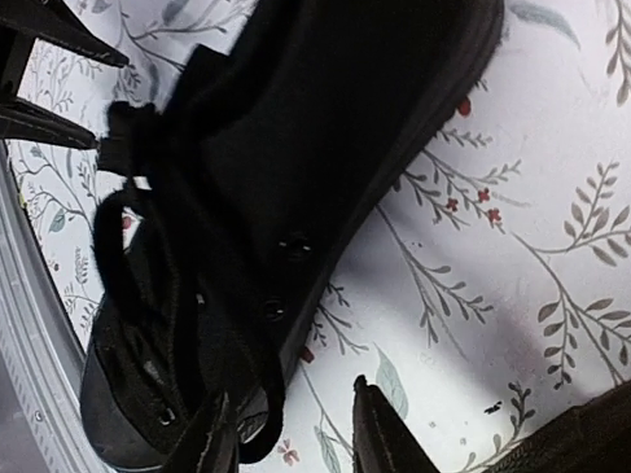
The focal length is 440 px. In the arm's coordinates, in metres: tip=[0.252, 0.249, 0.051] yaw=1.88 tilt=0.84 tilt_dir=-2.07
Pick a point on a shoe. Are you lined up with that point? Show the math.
Shoe: at (281, 136)
Going straight down, the gripper lands at: (387, 356)
Offset right in the picture ≈ 0.003 m
Offset up in the picture ≈ 0.061 m
Picture right, in the arm's axes = (cos(yaw), sin(yaw)) = (cos(1.88), sin(1.88)) = (-0.304, 0.953)
Picture up, in the arm's axes = (-sin(yaw), cos(yaw)) = (-0.953, -0.304)
Move = offset right × picture right + offset up × picture up = 0.003 × (-0.304, 0.953) + 0.061 × (-0.953, -0.304) = (-0.059, -0.016) m
Goal = tip + move = (0.252, 0.249) + (-0.059, -0.016) = (0.193, 0.233) m
Length of the move = √((-0.059)² + (-0.016)²) = 0.061 m
Lined up (within 0.02 m)? 0.061 ≥ 0.02, so no
